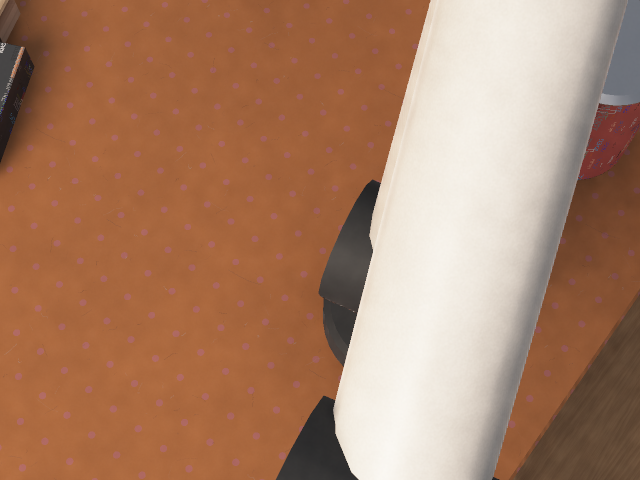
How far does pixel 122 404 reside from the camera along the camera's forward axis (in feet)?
2.122

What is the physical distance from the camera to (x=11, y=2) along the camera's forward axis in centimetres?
72.0

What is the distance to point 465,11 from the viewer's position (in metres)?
0.298

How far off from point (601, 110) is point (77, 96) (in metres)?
0.336

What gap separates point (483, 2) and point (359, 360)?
0.354 ft

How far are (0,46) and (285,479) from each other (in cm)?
47.2

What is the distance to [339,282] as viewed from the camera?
1.821 ft

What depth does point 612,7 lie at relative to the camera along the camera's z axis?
297 mm

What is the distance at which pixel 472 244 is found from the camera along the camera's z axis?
0.985 feet

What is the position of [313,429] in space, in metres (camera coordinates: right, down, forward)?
(-0.002, 0.057, 0.326)

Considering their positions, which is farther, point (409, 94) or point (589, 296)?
point (589, 296)

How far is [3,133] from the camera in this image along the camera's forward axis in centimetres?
69.5

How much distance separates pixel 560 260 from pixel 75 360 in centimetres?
30.4

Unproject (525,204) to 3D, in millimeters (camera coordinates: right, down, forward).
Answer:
(56, -10, 300)

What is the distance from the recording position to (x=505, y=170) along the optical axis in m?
0.296

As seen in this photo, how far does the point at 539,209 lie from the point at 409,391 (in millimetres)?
63

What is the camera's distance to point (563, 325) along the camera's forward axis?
2.185 ft

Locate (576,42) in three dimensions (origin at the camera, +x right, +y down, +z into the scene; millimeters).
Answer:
(69, -53, 293)

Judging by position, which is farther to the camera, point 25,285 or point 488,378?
point 25,285

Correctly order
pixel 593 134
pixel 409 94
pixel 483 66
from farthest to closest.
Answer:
pixel 593 134 > pixel 409 94 > pixel 483 66

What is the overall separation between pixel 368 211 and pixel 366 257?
0.024 meters

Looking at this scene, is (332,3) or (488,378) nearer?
(488,378)

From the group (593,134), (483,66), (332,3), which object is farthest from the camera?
(332,3)
